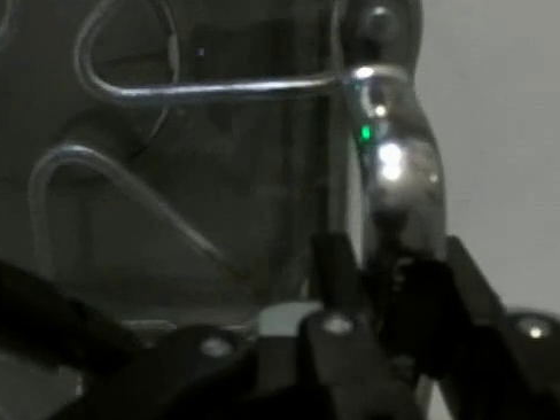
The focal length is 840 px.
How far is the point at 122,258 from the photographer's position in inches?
12.58

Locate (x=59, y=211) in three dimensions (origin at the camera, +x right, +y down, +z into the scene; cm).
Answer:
(-8.2, 0.1, 30.6)

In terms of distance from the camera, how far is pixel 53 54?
28.3 cm

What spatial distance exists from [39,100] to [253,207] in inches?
3.50

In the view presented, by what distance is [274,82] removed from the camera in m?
0.279

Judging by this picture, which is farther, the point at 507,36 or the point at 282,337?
the point at 507,36

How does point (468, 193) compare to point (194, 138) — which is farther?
point (468, 193)

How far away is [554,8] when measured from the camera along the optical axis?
0.313 metres

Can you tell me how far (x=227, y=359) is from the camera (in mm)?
118

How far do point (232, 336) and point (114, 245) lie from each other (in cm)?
19.9

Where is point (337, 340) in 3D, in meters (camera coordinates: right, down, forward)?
(0.009, 0.019, 0.126)

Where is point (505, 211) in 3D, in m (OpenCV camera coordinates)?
(0.090, 0.001, 0.344)

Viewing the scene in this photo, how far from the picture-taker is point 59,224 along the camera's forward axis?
1.011 feet

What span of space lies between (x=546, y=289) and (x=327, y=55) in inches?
5.49

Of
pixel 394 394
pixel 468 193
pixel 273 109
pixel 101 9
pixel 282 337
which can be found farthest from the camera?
pixel 468 193

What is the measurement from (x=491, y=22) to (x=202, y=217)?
12.9cm

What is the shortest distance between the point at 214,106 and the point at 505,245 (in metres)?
0.137

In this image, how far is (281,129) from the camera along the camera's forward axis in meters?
0.313

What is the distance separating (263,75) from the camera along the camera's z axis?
0.316 m

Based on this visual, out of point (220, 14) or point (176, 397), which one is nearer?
point (176, 397)

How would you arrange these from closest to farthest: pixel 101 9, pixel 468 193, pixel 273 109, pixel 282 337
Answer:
pixel 282 337 → pixel 101 9 → pixel 273 109 → pixel 468 193

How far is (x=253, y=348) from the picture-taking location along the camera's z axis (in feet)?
0.407

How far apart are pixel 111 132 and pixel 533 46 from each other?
159mm
